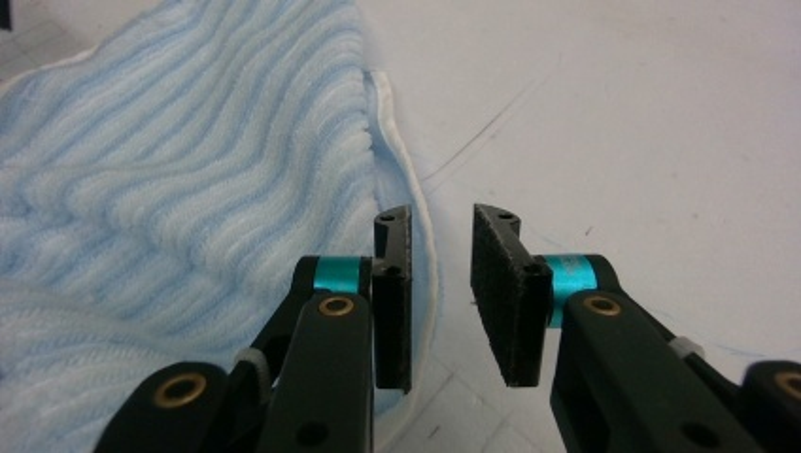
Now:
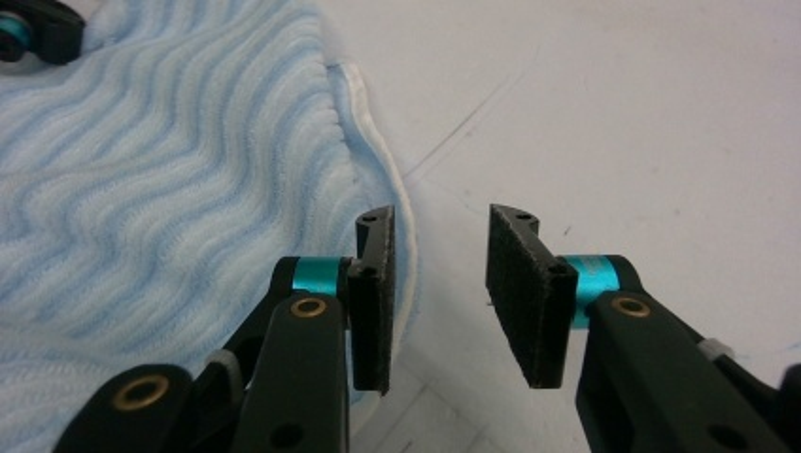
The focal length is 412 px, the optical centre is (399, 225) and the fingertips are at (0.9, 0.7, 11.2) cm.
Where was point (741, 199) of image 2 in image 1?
[758, 204]
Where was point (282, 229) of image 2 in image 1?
[306, 229]
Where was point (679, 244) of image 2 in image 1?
[696, 247]
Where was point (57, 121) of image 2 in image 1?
[110, 126]
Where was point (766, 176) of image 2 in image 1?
[783, 183]
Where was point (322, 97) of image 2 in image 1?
[357, 101]
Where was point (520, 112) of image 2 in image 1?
[542, 116]
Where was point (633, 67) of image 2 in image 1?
[653, 74]
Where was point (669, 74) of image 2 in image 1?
[689, 81]
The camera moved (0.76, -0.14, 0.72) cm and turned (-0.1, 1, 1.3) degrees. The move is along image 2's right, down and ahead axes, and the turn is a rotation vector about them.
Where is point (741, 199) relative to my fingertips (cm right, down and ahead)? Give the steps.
Same point in image 1: (758, 204)
Lens distortion: small
Without the rotation = (758, 204) rotated by (0.1, -1, -1.3) degrees = (745, 196)
Shift in x = 745 - 741 = 4 px, too small to triangulate
Depth ≈ 14.5 cm
Right of the camera ≈ 12.2 cm
Down from the camera ≈ -1.0 cm
From the fingertips = (right, down, depth) - fingertips = (12.2, -1.0, 14.5) - (0.9, 0.7, 11.2) = (11.3, -1.7, 3.3) cm
Between the fingers? no
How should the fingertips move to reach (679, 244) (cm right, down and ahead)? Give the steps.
Same point in image 1: (696, 247)
Lens distortion: small
Without the rotation = (696, 247) rotated by (0.1, -1, -1.3) degrees = (686, 239)
Shift in x = 686 - 679 = 7 px, too small to triangulate
Depth ≈ 13.8 cm
Right of the camera = (x - centre x) * depth / focal length = (679 - 399) * 13.8 / 412 = 9.4 cm
Down from the camera = (y - centre y) * depth / focal length = (244 - 225) * 13.8 / 412 = 0.6 cm
From the fingertips = (right, down, depth) - fingertips = (9.4, 0.6, 13.8) - (0.9, 0.7, 11.2) = (8.5, -0.1, 2.6) cm
Between the fingers? no
